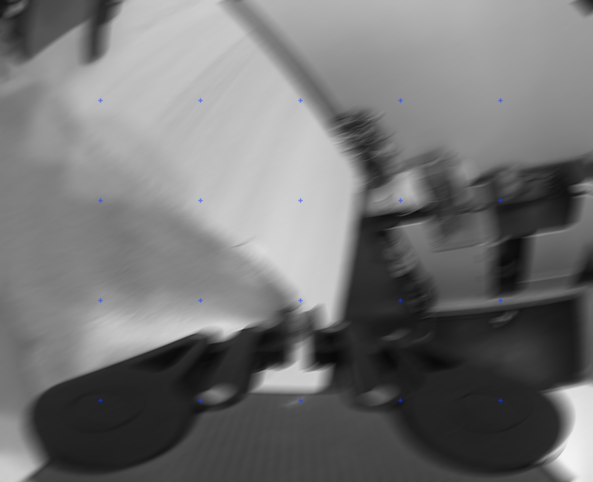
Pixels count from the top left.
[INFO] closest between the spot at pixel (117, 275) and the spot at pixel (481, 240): spot at pixel (117, 275)
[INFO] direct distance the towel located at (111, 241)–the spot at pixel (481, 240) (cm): 235.8
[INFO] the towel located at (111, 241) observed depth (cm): 12.7
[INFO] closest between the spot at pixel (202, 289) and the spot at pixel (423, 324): spot at pixel (202, 289)
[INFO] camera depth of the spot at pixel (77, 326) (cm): 10.3
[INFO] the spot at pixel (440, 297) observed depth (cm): 280.0
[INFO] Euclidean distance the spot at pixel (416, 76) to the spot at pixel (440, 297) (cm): 235.5
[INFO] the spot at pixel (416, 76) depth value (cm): 129.4
